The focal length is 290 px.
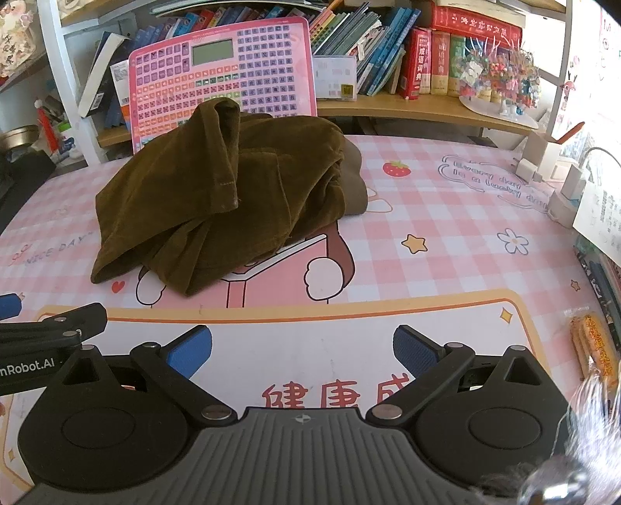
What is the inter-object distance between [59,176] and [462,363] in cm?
74.6

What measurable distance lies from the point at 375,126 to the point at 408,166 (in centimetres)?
26.9

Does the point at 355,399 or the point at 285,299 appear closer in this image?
the point at 355,399

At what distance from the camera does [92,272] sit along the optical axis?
0.239 metres

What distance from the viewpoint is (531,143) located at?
0.321 meters

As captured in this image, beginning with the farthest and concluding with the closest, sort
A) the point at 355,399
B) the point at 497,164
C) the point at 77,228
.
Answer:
the point at 497,164, the point at 77,228, the point at 355,399

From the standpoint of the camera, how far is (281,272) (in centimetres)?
24.8

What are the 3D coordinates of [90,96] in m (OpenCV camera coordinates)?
(-0.374, -0.288, 0.353)

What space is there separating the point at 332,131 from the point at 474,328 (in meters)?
0.237

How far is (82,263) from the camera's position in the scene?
0.274m

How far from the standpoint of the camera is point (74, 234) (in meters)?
0.313

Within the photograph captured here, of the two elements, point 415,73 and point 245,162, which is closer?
point 245,162

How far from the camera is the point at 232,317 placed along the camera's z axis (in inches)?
8.69

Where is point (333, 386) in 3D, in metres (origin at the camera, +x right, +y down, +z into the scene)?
(0.022, 0.085, 0.179)

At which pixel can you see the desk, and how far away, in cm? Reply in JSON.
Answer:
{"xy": [446, 241], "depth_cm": 26.1}

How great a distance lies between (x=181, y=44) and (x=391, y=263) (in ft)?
1.507

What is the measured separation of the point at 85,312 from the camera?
4.97 inches

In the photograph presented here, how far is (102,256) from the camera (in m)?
0.232
